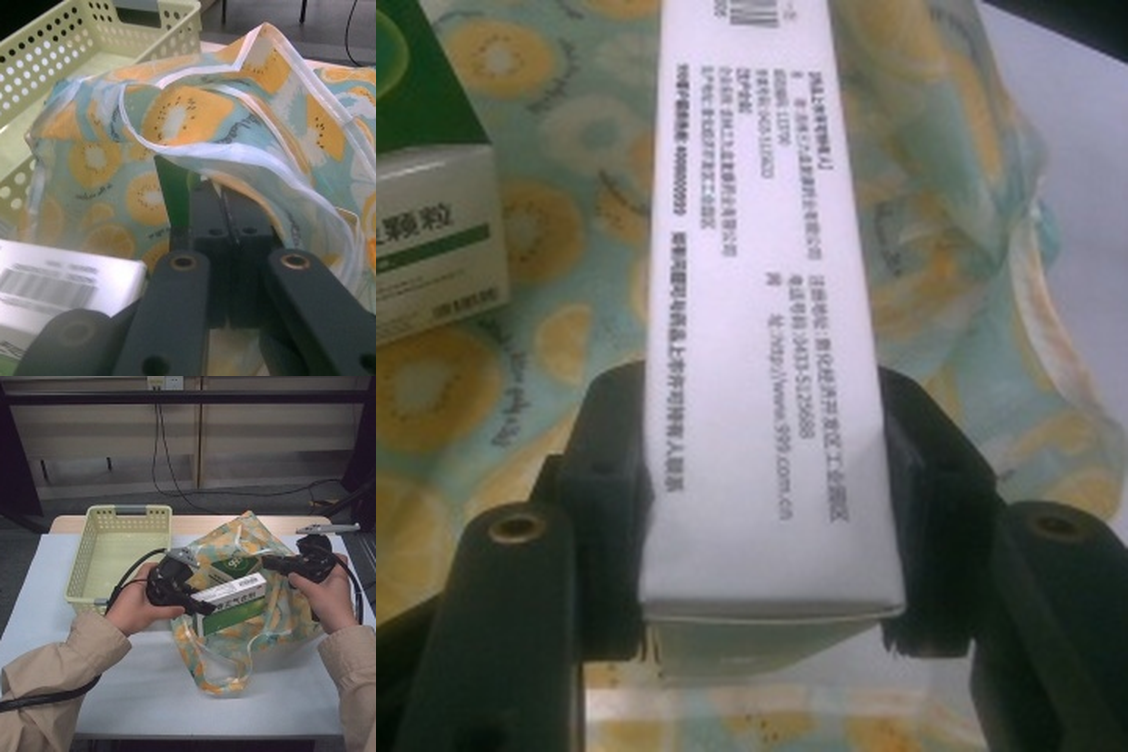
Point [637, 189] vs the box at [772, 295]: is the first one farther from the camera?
Yes
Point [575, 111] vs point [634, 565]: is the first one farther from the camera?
Yes
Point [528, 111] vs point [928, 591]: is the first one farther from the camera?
Yes
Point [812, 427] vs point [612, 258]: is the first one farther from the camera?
No
